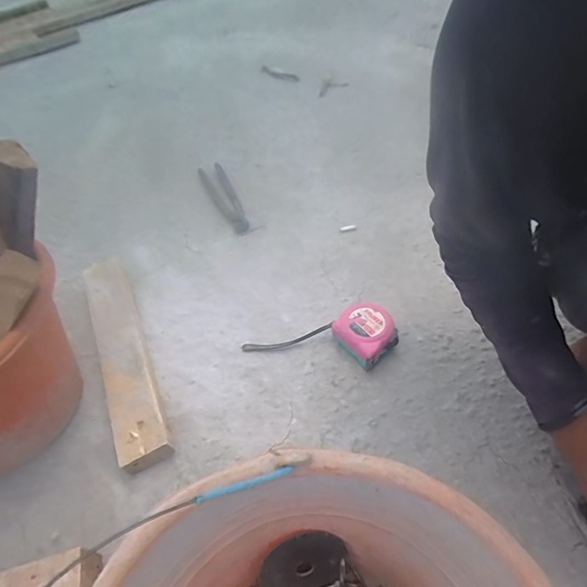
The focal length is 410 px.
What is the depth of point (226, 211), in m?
0.823
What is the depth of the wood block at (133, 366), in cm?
59.0
